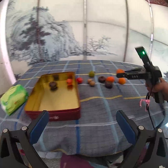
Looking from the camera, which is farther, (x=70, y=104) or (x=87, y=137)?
(x=70, y=104)

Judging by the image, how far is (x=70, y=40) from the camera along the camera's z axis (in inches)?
29.15

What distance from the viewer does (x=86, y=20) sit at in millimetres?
643

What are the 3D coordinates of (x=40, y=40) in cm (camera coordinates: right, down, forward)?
(-46.2, -47.4, 65.9)

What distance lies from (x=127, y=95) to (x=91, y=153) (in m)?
0.279

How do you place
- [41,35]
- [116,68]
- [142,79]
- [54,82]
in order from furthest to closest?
[41,35], [116,68], [142,79], [54,82]

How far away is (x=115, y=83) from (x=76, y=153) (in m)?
0.364

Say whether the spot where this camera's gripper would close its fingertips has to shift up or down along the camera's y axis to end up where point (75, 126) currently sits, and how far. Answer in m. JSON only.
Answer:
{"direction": "down", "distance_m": 0.077}

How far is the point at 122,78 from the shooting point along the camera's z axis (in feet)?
1.269

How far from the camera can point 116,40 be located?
0.766 metres

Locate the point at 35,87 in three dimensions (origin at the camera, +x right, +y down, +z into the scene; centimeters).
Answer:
(-20.0, 1.4, 28.2)

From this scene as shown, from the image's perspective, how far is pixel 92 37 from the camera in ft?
2.476

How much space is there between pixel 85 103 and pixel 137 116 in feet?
0.657

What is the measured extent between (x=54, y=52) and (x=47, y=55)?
8.9cm

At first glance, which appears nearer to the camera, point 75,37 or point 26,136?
point 26,136

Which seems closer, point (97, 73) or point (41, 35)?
point (97, 73)

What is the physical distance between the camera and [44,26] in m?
0.581

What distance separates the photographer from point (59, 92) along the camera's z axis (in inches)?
12.96

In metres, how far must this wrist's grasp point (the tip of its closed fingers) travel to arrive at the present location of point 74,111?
0.079

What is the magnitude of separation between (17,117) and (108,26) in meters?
1.031

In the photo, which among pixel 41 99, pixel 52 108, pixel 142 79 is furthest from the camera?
pixel 142 79

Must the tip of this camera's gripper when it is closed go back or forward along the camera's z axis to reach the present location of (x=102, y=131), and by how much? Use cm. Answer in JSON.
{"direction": "forward", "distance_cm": 6.0}

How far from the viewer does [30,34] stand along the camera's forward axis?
1.927 feet

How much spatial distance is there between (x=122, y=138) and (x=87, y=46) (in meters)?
0.856

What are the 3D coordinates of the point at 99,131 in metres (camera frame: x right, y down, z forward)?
(0.044, 0.130, 0.187)

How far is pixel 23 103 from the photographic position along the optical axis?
254 mm

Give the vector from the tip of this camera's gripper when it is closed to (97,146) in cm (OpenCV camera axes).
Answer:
(3.8, 11.3, 2.2)
